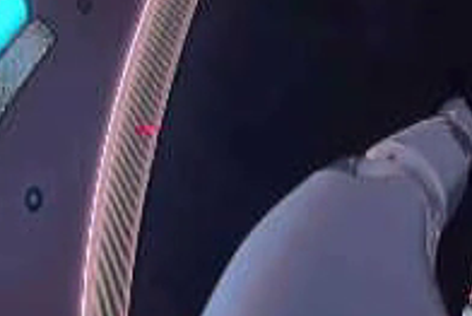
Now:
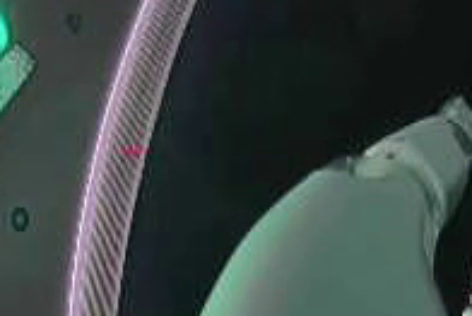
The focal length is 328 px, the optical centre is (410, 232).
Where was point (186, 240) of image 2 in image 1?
[200, 216]
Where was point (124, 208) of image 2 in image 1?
[136, 187]
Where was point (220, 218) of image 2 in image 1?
[234, 194]
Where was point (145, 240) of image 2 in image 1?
[158, 217]
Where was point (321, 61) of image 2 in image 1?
[334, 38]
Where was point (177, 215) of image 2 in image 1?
[190, 193]
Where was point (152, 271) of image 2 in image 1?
[166, 248]
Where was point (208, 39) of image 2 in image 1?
[219, 19]
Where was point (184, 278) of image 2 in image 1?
[197, 254]
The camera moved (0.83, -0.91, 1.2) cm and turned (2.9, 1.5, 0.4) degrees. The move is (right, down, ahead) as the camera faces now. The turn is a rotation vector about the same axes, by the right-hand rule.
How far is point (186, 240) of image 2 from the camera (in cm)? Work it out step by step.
Same point in image 1: (200, 216)
Lens distortion: too large to triangulate
Depth by eye ~ 80.6 cm
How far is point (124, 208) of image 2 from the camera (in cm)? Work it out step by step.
Same point in image 1: (136, 187)
Lens distortion: too large to triangulate
Depth by eye ~ 91.8 cm
